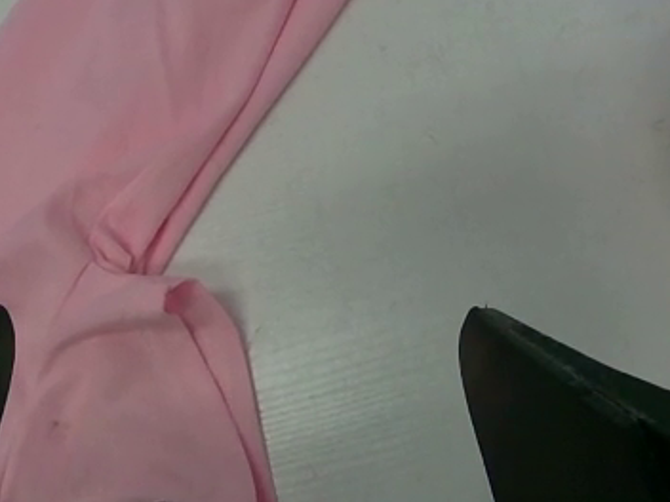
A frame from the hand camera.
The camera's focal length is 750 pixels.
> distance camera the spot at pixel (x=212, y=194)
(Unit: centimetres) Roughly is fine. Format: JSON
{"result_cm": 37}
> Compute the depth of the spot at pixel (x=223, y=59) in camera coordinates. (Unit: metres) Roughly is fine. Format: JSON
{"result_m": 0.39}
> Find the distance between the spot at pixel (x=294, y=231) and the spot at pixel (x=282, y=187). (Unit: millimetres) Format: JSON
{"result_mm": 23}
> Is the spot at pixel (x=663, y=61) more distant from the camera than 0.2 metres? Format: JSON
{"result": true}
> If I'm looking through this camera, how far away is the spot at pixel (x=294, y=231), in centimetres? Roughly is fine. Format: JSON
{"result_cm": 36}
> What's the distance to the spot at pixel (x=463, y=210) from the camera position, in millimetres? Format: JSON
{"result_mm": 354}
